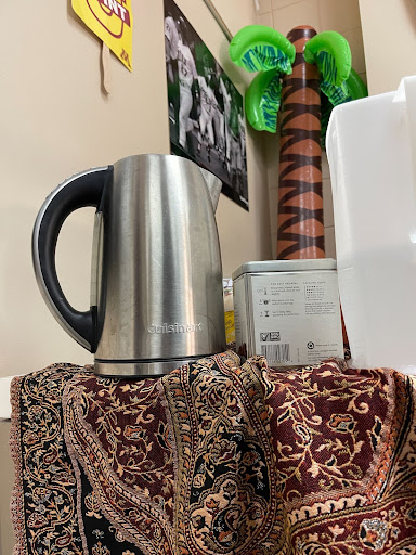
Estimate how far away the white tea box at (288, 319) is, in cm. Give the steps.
Edge pixels: (234, 312), (341, 313)
Physical span ≈ 11.6 cm
Apparent span = sqrt((341 - 234)^2 + (313 - 312)^2) = 107 px
Focal length ≈ 430 px
Depth = focal length * physical span / apparent span = 430 * 11.6 / 107 = 46.6 cm
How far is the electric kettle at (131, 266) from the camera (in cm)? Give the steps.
Edge pixels: (129, 156), (129, 376)
Physical span ≈ 24.2 cm
Apparent span = 376 - 156 = 220 px
Depth = focal length * physical span / apparent span = 430 * 24.2 / 220 = 47.3 cm
